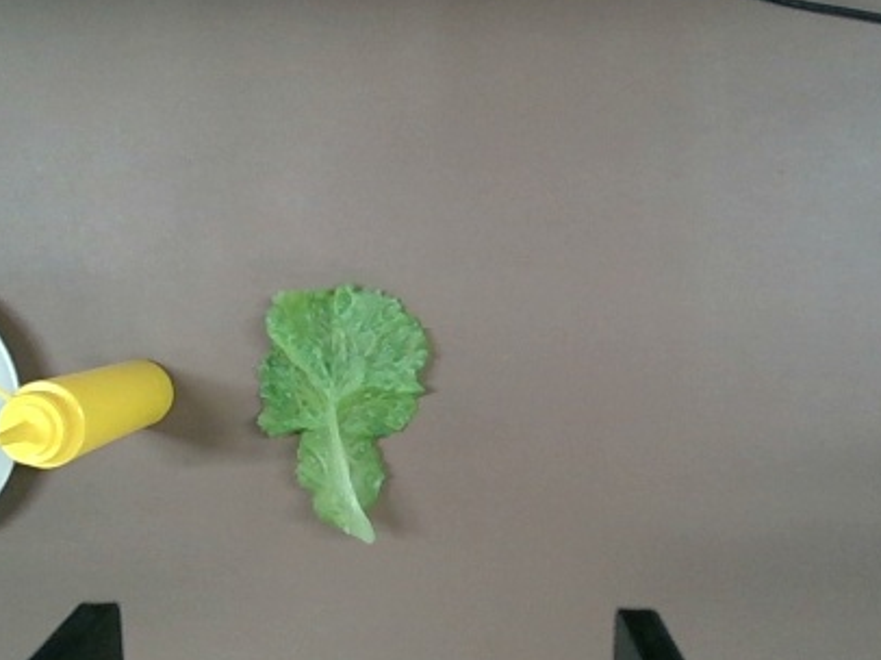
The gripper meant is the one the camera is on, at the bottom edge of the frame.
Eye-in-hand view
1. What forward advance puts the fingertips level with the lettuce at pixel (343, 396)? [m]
Roughly 0.395 m.
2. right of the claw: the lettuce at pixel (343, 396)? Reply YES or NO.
NO.
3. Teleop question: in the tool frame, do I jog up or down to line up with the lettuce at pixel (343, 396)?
Down.
